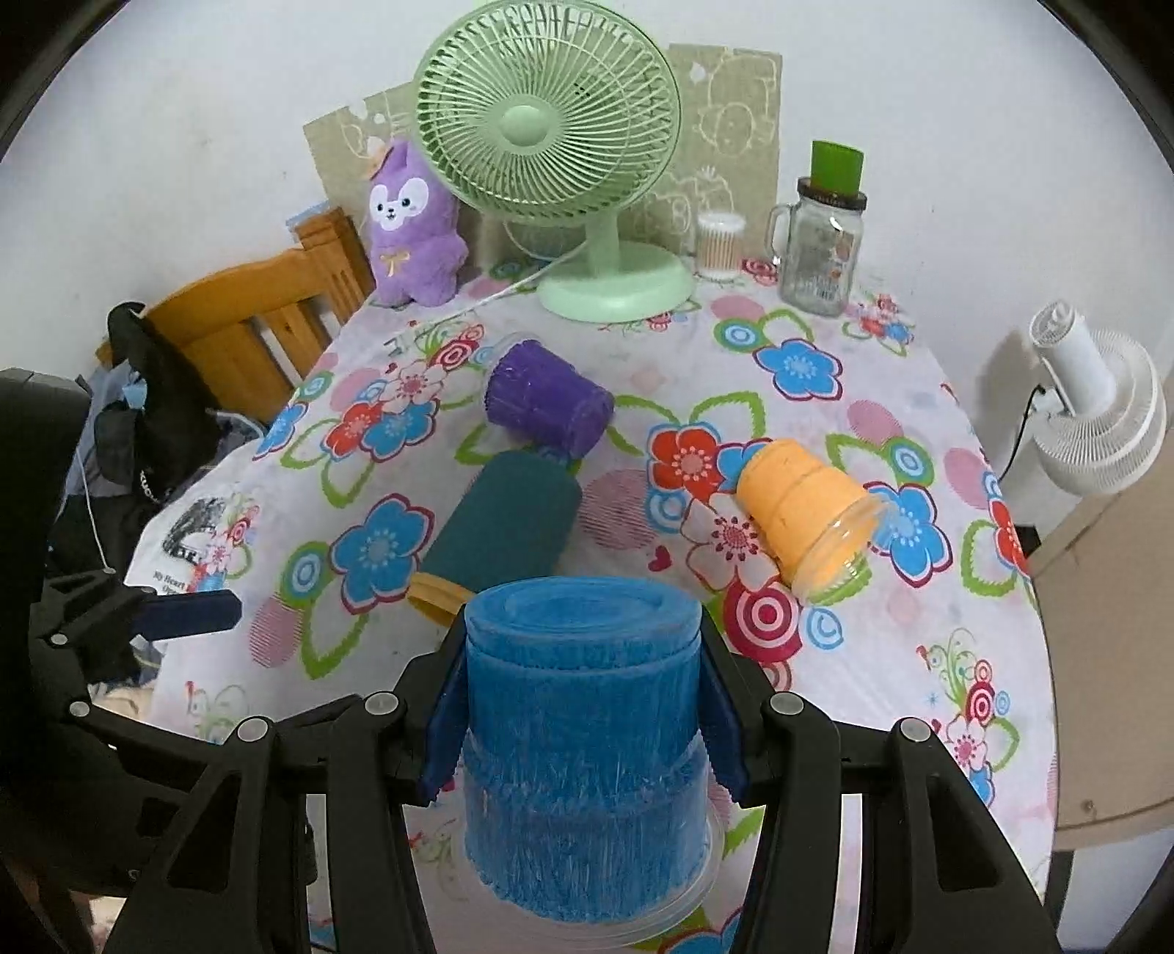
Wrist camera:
What does the purple cup located at (536, 395) measure across?
Answer:
About 57 millimeters
What size is the purple cup located at (536, 395) along its longest edge?
Answer:
About 88 millimeters
how far away is the purple cup located at (536, 395) from the green fan located at (564, 127)
Answer:
About 203 millimeters
